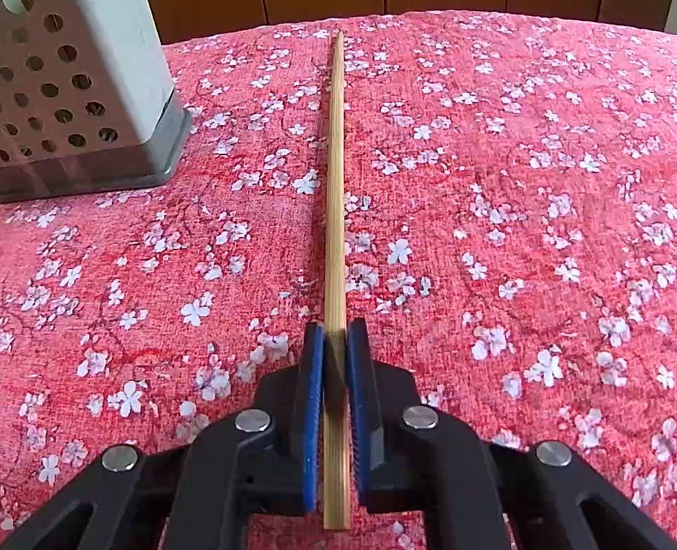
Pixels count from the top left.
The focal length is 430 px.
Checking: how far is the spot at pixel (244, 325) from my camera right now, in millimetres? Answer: The depth is 136 millimetres.
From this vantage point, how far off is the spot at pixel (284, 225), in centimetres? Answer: Close to 15.8 centimetres.
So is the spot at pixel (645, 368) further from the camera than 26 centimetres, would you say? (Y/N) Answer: N
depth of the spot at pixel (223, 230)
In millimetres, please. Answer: Looks like 159 millimetres.
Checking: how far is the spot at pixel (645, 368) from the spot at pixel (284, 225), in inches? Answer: Best guess: 5.4 inches.
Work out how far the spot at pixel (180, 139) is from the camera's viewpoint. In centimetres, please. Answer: The camera is 19.1 centimetres from the spot at pixel (180, 139).
